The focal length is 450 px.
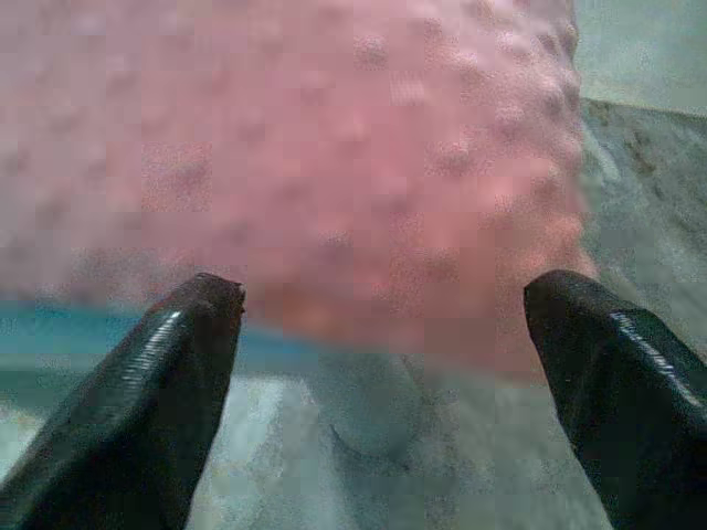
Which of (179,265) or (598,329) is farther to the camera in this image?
(179,265)

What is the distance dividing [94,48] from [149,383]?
0.117m

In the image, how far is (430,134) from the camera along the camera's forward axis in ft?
0.391

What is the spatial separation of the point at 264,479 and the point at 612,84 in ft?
2.192

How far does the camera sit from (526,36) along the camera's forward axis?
12.9 centimetres

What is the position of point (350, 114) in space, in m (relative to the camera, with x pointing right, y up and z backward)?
(-0.002, 0.039, -0.119)

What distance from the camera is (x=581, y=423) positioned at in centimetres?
8.2

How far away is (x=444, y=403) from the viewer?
45.2cm

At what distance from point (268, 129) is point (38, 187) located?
69 millimetres

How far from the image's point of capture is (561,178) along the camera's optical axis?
12.5 centimetres

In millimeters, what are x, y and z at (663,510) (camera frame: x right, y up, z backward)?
(43, -35, -64)

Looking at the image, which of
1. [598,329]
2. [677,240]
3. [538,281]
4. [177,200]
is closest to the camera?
[598,329]

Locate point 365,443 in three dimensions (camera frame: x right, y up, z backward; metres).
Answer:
(0.005, -0.164, -0.401)

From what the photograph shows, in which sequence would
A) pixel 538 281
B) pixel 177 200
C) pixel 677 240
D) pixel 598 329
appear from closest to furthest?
pixel 598 329 < pixel 538 281 < pixel 177 200 < pixel 677 240

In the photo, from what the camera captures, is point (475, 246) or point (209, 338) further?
point (475, 246)

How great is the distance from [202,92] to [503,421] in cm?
42.0

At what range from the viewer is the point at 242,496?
1.412 ft

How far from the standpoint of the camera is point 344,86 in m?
0.121

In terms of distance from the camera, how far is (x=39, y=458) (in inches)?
2.09

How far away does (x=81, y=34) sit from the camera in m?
0.132

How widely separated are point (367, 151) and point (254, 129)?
0.031 meters

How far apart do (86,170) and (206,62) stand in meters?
0.045

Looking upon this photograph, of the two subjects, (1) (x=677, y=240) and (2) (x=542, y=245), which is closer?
(2) (x=542, y=245)
